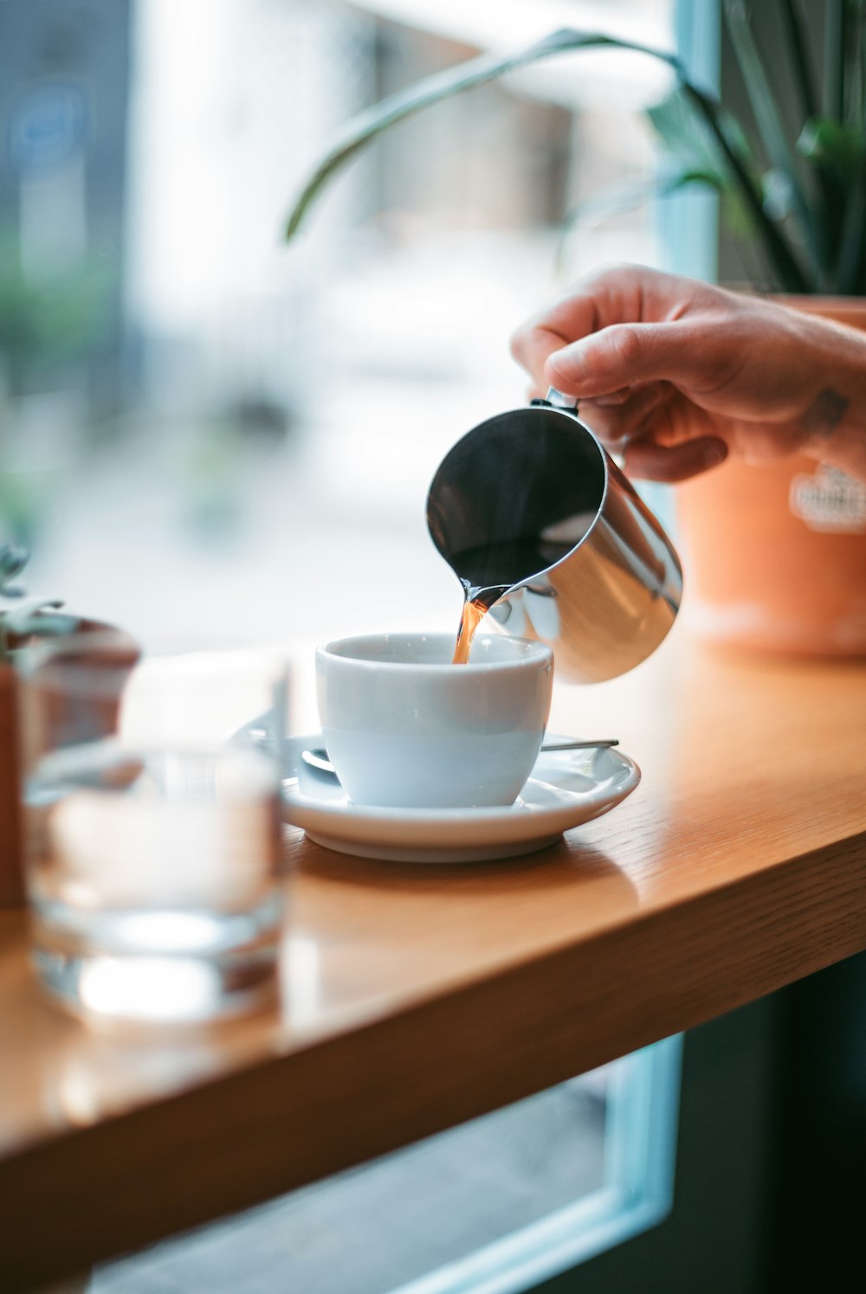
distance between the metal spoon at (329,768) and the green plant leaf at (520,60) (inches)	16
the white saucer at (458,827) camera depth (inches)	26
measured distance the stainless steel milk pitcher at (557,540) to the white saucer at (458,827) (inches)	7
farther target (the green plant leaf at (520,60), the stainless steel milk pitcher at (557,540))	green plant leaf
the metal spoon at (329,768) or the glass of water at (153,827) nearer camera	glass of water
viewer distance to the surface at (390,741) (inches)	26
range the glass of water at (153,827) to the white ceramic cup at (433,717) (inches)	5
